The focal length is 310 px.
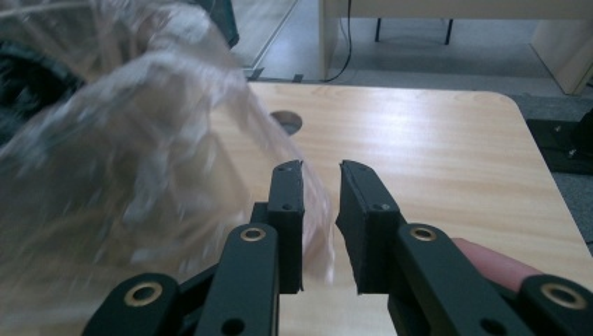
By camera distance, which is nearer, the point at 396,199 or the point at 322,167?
the point at 396,199

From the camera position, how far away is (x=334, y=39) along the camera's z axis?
6.029 ft

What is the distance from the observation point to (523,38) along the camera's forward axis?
1828 millimetres

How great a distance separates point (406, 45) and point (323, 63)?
63.3 cm

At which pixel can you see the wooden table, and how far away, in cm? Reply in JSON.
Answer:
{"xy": [434, 140], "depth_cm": 30.1}

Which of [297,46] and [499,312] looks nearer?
[499,312]

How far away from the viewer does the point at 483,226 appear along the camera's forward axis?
0.229m

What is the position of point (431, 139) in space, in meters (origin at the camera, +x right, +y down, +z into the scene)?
(0.135, -0.028, 0.303)

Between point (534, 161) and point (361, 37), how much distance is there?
77.39 inches

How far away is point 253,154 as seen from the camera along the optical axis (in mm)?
309

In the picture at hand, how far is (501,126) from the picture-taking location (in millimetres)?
306

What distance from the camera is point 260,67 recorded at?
5.955ft

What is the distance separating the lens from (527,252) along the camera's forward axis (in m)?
0.211

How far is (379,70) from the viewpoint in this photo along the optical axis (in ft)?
5.566

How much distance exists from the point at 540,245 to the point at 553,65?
1882 millimetres

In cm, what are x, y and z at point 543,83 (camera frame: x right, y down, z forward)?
(122.8, -41.8, 149.6)

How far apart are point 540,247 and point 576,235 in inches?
1.19

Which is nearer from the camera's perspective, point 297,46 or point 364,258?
point 364,258

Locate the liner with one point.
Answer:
(318,210)
